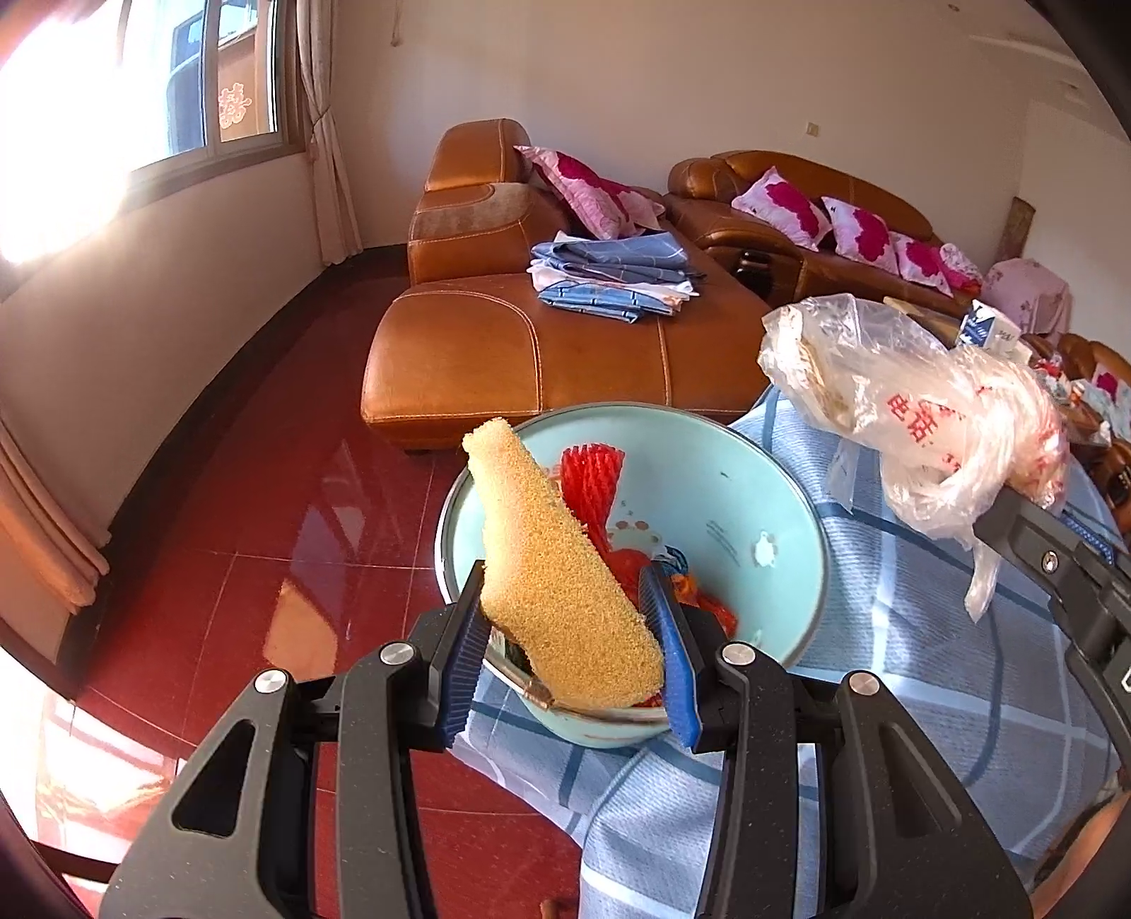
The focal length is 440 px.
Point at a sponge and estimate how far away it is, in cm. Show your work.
Location: (559, 566)
Endpoints: (484, 614), (592, 544)
Apparent span = √((592 - 484)² + (614 - 544)²) = 129 px
Actual span ≈ 3.1 cm
Depth = focal length × actual span / apparent span = 440 × 3.1 / 129 = 10.6 cm
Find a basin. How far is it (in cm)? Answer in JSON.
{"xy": [792, 538], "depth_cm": 24.6}
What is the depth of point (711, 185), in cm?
185.6
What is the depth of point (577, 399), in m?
0.81
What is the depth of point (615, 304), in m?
0.87
